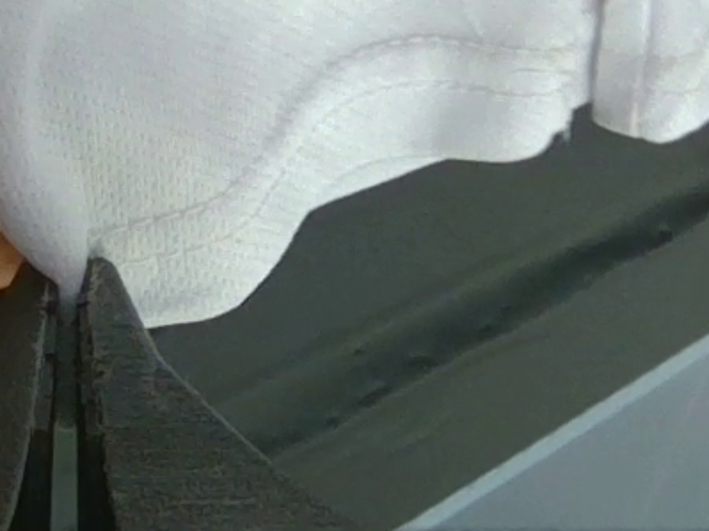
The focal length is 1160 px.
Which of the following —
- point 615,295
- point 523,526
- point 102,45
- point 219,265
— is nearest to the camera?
point 523,526

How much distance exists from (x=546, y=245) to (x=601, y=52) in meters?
0.082

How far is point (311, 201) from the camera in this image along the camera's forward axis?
0.166 meters

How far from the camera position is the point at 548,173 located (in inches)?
9.96

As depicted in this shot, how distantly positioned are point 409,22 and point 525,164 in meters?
0.082

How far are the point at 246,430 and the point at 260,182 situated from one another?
0.261 feet

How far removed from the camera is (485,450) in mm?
310

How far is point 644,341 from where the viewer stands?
346 mm

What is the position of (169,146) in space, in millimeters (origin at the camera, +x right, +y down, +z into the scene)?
(-23, -15, 146)

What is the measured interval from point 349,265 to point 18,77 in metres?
0.102

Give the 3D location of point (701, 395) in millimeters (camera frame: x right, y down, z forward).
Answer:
(106, 39, 409)

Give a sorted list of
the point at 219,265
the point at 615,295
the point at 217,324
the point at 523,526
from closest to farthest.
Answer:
the point at 523,526 < the point at 219,265 < the point at 217,324 < the point at 615,295

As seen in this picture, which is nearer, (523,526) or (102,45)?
(523,526)

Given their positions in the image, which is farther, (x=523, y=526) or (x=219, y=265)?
(x=219, y=265)

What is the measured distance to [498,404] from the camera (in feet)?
0.984

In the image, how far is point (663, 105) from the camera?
0.207 metres

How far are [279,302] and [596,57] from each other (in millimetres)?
67

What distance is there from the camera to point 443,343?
26.3 centimetres

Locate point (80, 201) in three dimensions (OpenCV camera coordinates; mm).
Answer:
(-33, -8, 139)

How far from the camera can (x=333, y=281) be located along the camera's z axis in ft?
0.716

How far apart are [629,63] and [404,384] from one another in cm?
9.1

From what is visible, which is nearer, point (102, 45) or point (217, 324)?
point (102, 45)

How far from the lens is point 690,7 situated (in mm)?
203
